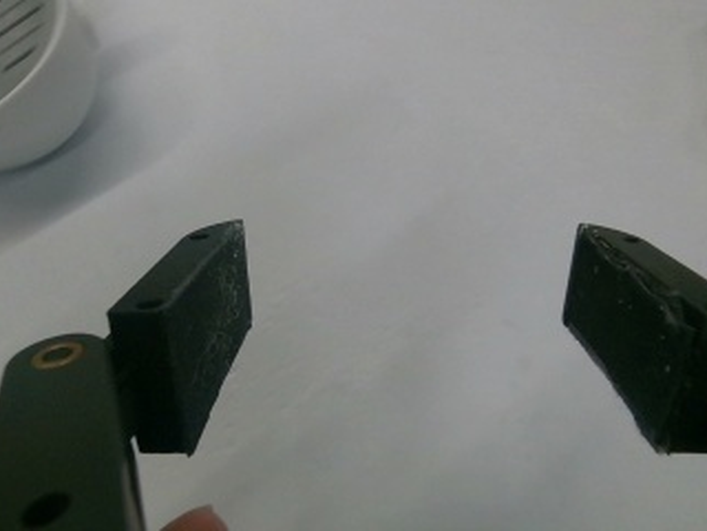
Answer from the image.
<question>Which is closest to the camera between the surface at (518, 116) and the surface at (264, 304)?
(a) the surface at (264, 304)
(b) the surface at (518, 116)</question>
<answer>a</answer>
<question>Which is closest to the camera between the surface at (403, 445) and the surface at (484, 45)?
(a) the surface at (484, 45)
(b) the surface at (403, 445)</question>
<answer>b</answer>
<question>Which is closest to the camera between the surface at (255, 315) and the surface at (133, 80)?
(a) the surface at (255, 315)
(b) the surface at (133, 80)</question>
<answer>a</answer>
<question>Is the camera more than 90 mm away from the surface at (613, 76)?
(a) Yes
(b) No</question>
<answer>a</answer>
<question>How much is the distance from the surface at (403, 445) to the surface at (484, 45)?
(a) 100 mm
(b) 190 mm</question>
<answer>b</answer>
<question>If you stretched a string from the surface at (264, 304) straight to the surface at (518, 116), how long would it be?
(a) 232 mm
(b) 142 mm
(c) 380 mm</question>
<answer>b</answer>
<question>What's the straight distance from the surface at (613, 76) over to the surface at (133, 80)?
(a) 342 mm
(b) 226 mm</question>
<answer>b</answer>
